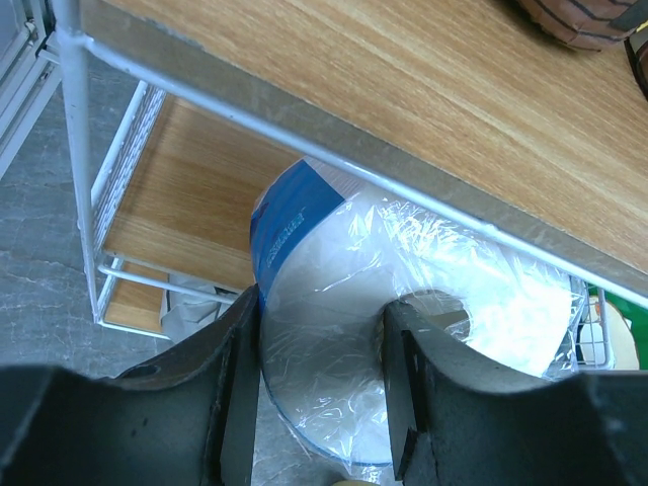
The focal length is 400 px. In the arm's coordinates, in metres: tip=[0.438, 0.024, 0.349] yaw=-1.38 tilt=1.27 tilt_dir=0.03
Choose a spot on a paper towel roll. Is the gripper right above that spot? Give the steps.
Paper towel roll: pixel (334, 260)
Going straight down, the gripper lands at: (325, 294)
Offset right in the picture: about -0.012 m (measured parallel to the ground, though from here the point appears right of the landing spot)
Offset up in the picture: about 0.002 m
Picture right, in the arm's axes = (cos(yaw), sin(yaw)) = (cos(-1.38), sin(-1.38)) = (0.190, -0.982)
Picture up, in the arm's axes = (-sin(yaw), cos(yaw)) = (0.982, 0.190)
Move = offset right * picture right + offset up * picture up = -0.012 * (0.190, -0.982) + 0.002 * (0.982, 0.190) = (0.000, 0.012) m
Goal = tip + move = (0.438, 0.024) + (0.000, 0.012) = (0.438, 0.036) m
Distance to move = sqrt(0.000^2 + 0.012^2) = 0.012 m
Lined up (within 0.02 m)? 0.012 < 0.02, so yes
